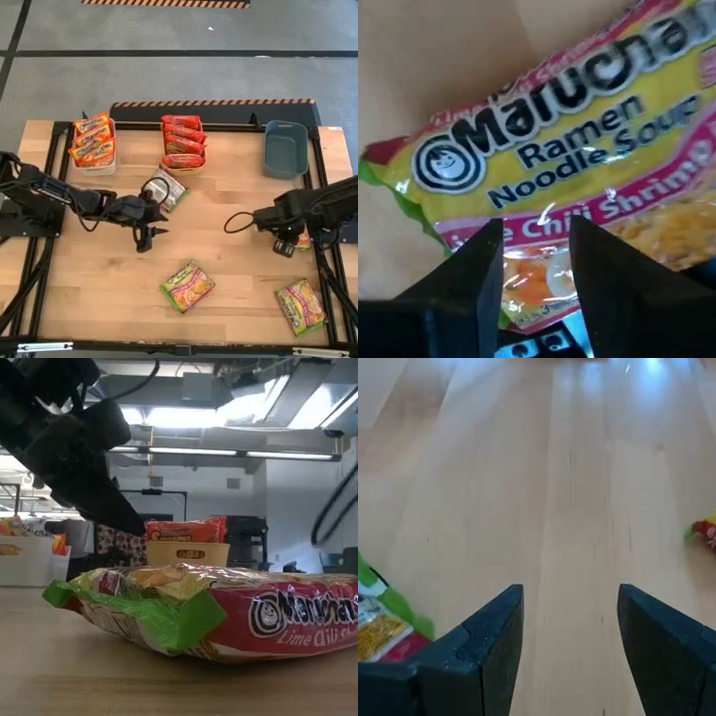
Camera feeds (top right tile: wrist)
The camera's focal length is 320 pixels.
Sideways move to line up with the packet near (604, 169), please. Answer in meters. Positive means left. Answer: -0.023
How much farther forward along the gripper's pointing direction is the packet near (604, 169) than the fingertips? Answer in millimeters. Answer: 7
